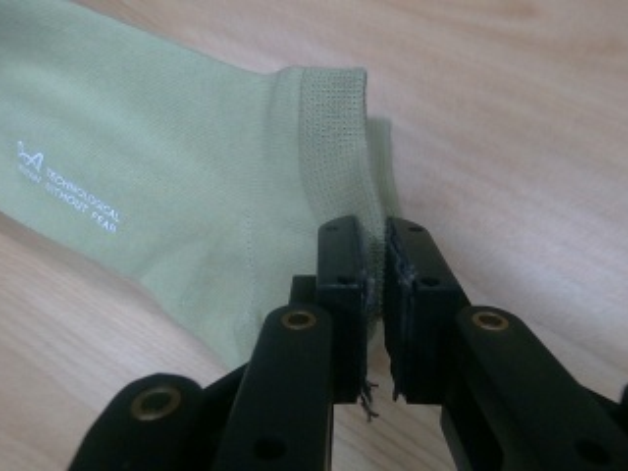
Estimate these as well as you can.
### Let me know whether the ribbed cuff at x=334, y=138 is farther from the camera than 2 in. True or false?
true

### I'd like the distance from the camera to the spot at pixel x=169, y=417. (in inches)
2.2

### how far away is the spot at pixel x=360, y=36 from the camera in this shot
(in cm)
17.1

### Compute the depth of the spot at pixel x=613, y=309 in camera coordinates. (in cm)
14.0

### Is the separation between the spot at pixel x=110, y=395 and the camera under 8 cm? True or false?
false

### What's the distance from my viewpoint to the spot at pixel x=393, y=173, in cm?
15.7

